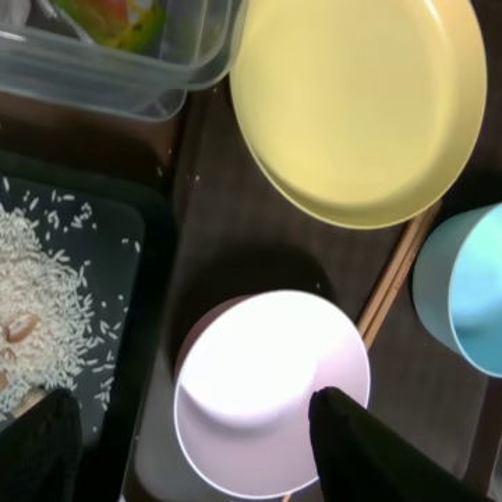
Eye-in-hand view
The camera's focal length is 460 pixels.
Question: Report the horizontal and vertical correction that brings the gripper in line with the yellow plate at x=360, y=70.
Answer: Right: 111 mm, up: 49 mm.

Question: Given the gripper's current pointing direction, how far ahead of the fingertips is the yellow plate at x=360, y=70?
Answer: 250 mm.

